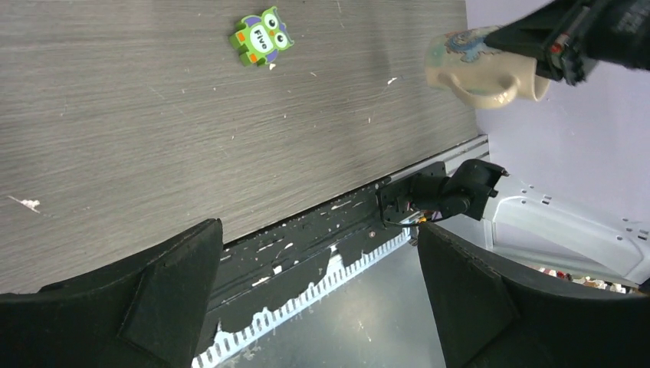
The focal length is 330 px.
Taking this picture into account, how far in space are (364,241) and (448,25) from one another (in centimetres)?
46.6

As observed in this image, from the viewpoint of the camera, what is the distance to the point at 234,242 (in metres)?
0.40

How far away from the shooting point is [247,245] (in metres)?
0.40

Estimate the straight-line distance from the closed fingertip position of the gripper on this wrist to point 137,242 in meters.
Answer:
0.26

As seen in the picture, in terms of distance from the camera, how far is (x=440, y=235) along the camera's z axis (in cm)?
12.2

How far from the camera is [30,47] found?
26.9cm

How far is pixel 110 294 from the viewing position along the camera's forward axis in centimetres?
7.2

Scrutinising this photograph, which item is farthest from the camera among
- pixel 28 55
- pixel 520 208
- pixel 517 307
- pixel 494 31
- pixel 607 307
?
pixel 520 208

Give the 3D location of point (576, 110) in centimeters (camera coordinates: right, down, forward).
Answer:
(49.2, -14.9, 64.1)

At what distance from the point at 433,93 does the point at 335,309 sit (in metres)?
0.44

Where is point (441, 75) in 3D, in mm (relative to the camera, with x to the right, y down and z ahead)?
(151, -144, 429)

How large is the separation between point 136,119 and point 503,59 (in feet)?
1.30

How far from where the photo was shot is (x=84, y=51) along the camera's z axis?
291 millimetres

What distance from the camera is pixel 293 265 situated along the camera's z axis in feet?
1.48

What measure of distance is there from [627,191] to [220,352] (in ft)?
2.48

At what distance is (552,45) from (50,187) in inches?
18.89

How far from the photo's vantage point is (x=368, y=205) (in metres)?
0.54

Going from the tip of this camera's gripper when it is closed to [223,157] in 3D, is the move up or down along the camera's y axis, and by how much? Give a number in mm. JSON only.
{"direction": "up", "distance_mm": 51}

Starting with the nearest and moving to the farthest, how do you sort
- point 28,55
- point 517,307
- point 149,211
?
point 517,307, point 28,55, point 149,211

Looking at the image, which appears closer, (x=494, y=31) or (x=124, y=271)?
(x=124, y=271)

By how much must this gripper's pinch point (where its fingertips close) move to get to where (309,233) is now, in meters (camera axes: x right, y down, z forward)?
(-0.019, 0.048, 0.315)

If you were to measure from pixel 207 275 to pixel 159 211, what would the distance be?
0.797 ft

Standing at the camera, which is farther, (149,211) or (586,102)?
(586,102)

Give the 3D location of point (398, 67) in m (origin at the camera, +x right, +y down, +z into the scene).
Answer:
(0.127, -0.205, 0.568)

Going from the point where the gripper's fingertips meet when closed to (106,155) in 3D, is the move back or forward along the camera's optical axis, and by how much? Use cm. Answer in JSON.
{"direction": "forward", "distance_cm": 15.7}

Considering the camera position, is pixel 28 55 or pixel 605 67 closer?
pixel 28 55

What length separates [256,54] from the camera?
0.38 metres
